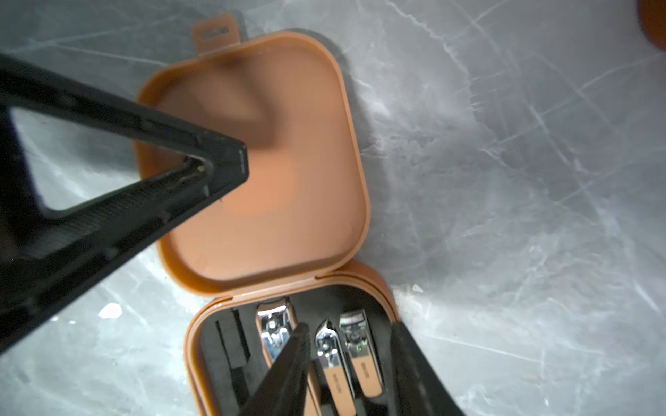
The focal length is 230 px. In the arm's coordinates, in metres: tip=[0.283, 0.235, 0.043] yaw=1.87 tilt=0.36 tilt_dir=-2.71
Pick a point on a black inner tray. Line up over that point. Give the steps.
Black inner tray: pixel (320, 304)
Going straight down, the gripper lands at: (342, 310)
Error right in the image: about -0.011 m
Error up in the image: about 0.002 m
Image right, in the arm's axes = (cos(yaw), sin(yaw)) = (cos(1.87), sin(1.87)) = (-0.295, 0.956)
Image up, in the arm's axes = (-sin(yaw), cos(yaw)) = (-0.956, -0.295)
Move = error right * image right + error up * image up = -0.011 * (-0.295, 0.956) + 0.002 * (-0.956, -0.295) = (0.001, -0.011) m
Goal = tip + move = (0.283, 0.235) + (0.001, -0.011) = (0.284, 0.224) m
Length of the move = sqrt(0.001^2 + (-0.011)^2) = 0.011 m
Lined up already (within 0.02 m)? 0.011 < 0.02, so yes
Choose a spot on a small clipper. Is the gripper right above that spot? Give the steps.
Small clipper: pixel (355, 327)
Going straight down, the gripper lands at: (342, 310)
Error right in the image: about 0.006 m
Error up in the image: about -0.006 m
Image right, in the arm's axes = (cos(yaw), sin(yaw)) = (cos(1.87), sin(1.87)) = (-0.295, 0.956)
Image up, in the arm's axes = (-sin(yaw), cos(yaw)) = (-0.956, -0.295)
Move = error right * image right + error up * image up = 0.006 * (-0.295, 0.956) + (-0.006) * (-0.956, -0.295) = (0.004, 0.008) m
Goal = tip + move = (0.283, 0.235) + (0.004, 0.008) = (0.287, 0.243) m
Length of the move = sqrt(0.004^2 + 0.008^2) = 0.009 m
Lined up (within 0.02 m)? 0.009 < 0.02, so yes
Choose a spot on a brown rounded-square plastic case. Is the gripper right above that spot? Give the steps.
Brown rounded-square plastic case: pixel (274, 241)
Going straight down, the gripper lands at: (342, 310)
Error right in the image: about -0.036 m
Error up in the image: about 0.030 m
Image right, in the arm's axes = (cos(yaw), sin(yaw)) = (cos(1.87), sin(1.87)) = (-0.295, 0.956)
Image up, in the arm's axes = (-sin(yaw), cos(yaw)) = (-0.956, -0.295)
Move = error right * image right + error up * image up = -0.036 * (-0.295, 0.956) + 0.030 * (-0.956, -0.295) = (-0.018, -0.043) m
Goal = tip + move = (0.283, 0.235) + (-0.018, -0.043) = (0.265, 0.192) m
Length of the move = sqrt((-0.018)^2 + (-0.043)^2) = 0.047 m
Lined up (within 0.02 m)? 0.047 >= 0.02, so no
